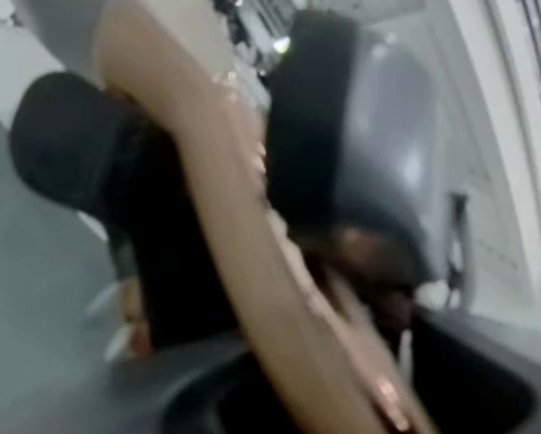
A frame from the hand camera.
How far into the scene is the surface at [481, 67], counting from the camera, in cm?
142.6 centimeters from the camera.
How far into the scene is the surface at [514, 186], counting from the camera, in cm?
193.6 centimeters from the camera.
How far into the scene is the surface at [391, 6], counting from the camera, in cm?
208.6 centimeters from the camera.
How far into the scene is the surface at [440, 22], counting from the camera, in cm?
143.3 centimeters from the camera.
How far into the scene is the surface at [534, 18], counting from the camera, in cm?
149.6 centimeters from the camera.
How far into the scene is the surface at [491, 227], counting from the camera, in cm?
319.9 centimeters from the camera.
